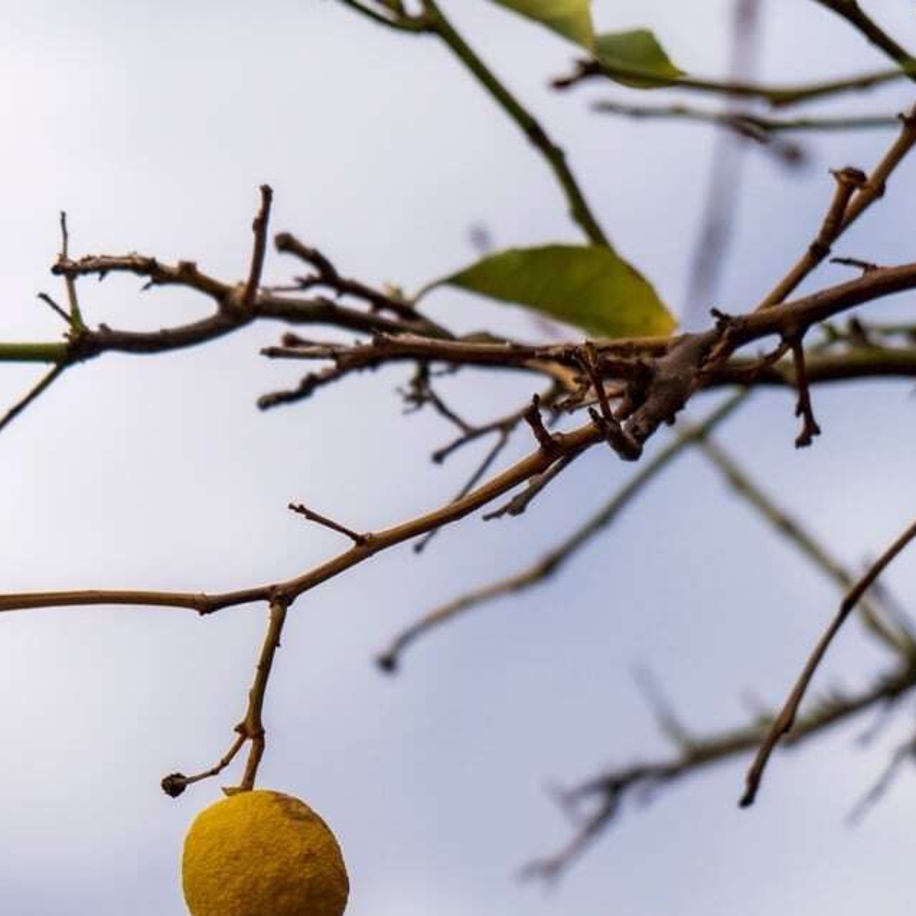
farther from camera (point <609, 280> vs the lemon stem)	point <609, 280>
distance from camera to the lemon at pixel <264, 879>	1.017 metres
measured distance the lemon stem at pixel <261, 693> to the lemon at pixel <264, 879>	0.087 metres
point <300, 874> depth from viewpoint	1.020 metres
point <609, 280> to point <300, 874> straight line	0.374 metres
